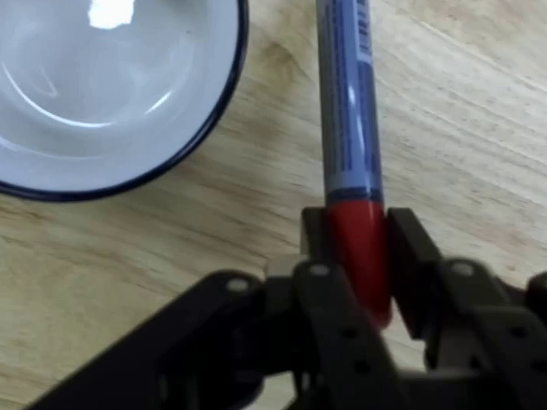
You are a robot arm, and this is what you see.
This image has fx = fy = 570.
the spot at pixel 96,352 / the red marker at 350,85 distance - 15.9 centimetres
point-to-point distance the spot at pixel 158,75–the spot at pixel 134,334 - 13.8 centimetres
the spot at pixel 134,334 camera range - 10.5 centimetres
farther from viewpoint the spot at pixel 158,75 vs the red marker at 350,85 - The spot at pixel 158,75
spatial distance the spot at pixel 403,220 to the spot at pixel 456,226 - 12.1 centimetres
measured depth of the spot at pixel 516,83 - 26.1 centimetres
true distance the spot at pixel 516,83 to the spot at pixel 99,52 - 18.2 centimetres
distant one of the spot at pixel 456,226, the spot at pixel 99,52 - The spot at pixel 456,226
